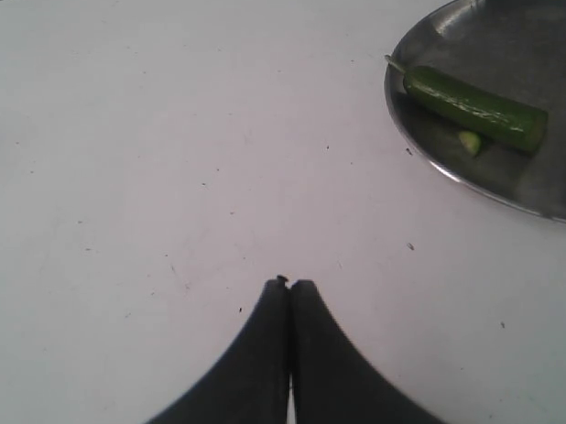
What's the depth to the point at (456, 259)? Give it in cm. 23.7
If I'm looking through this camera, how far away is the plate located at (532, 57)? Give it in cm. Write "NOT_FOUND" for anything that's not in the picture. 33.3
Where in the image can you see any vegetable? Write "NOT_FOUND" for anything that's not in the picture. (473, 107)
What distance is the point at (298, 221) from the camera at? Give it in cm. 27.1
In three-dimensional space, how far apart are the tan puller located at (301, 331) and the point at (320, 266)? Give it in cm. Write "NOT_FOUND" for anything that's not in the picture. NOT_FOUND
